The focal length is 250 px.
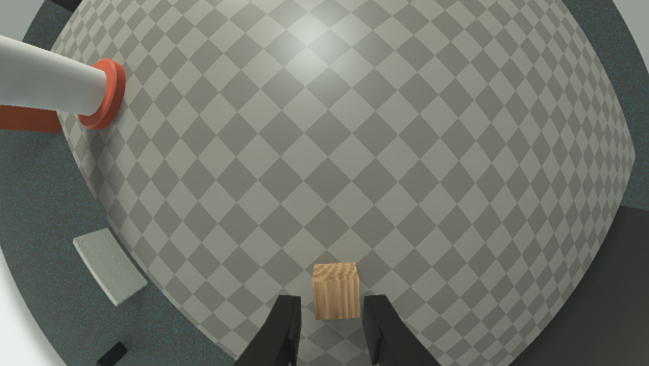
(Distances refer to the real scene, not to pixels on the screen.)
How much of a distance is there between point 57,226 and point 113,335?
1031 mm

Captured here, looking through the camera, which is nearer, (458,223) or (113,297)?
(458,223)

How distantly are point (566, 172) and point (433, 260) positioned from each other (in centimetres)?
22.4

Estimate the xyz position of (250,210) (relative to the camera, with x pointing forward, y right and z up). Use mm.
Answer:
(219, -68, -25)

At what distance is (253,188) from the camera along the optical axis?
0.715ft

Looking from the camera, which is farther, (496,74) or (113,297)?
(113,297)

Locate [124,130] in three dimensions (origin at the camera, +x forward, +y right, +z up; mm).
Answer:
(216, -232, 60)

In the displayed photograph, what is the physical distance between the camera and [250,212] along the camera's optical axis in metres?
0.22

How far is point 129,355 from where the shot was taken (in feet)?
4.12

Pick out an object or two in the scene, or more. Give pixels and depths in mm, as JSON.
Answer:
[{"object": "cube", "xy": [335, 291], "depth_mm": 185}]

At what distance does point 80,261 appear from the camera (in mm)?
1203

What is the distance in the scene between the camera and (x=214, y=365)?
1.23m

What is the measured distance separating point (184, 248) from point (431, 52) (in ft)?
1.05

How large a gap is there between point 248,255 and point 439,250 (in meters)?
0.19

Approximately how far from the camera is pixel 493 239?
0.22 meters

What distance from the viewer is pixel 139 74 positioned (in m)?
0.21

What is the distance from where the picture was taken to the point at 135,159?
0.715 feet
